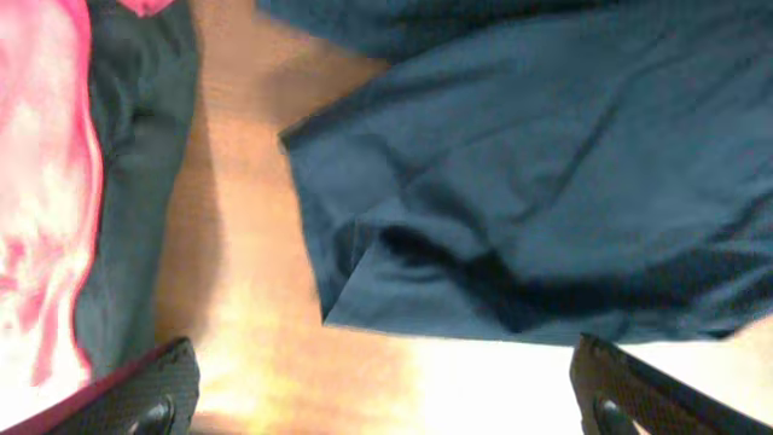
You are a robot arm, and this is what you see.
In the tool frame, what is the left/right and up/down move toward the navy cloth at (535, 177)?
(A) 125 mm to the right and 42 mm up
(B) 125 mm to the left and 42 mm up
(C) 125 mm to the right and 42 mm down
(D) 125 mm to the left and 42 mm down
C
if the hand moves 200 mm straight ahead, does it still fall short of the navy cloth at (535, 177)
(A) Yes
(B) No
A
